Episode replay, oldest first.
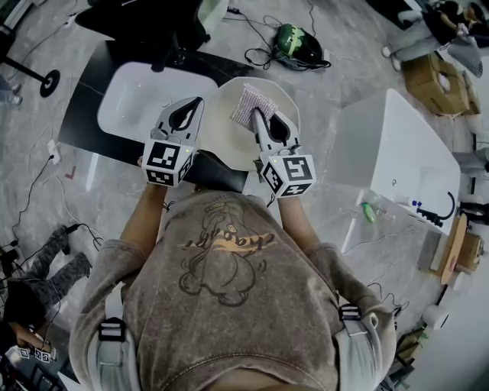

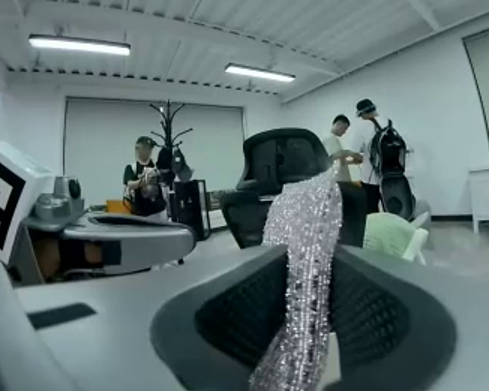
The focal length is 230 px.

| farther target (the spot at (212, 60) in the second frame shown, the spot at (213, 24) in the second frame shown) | The spot at (212, 60) in the second frame shown. |
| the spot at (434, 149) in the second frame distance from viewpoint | 2.31 meters. |
